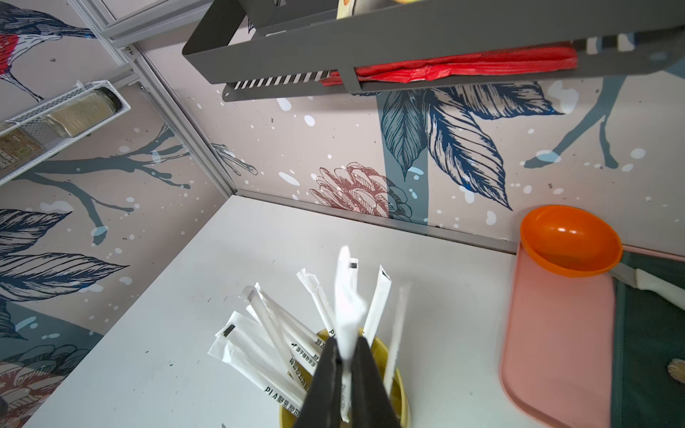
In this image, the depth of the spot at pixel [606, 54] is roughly 0.142 m.
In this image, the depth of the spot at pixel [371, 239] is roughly 0.509 m.
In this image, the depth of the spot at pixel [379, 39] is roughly 0.168 m.
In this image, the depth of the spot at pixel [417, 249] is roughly 0.466 m.
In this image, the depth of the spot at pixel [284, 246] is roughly 0.558 m.
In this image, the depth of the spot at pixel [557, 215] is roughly 0.378 m.
